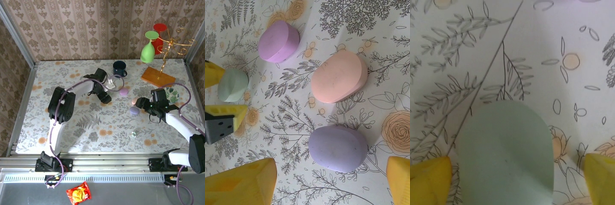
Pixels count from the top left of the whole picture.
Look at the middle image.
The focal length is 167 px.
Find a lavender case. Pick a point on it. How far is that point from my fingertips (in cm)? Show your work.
Where the fingertips would meet: at (331, 165), depth ≈ 9.3 cm
Lavender case: at (337, 148), depth ≈ 15.4 cm
Ahead = object depth − fingertip depth = 15.4 − 9.3 = 6.1 cm
Right of the fingertips ≈ 0.6 cm
Down from the fingertips ≈ 0.7 cm
Straight-line distance = √(ahead² + right² + down²) = √(6.1² + 0.6² + 0.7²) = 6.2 cm
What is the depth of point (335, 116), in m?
0.187
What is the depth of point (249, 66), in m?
0.274
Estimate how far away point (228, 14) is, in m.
0.314
